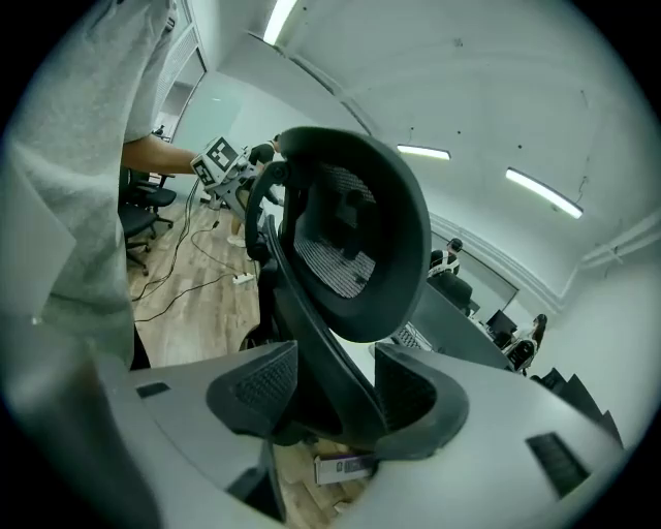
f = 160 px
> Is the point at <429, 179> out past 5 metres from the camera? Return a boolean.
False
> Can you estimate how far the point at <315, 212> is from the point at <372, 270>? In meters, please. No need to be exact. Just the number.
0.1
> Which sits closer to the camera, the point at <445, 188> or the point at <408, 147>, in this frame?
point at <408, 147>
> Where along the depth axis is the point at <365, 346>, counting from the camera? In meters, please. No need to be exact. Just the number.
0.5
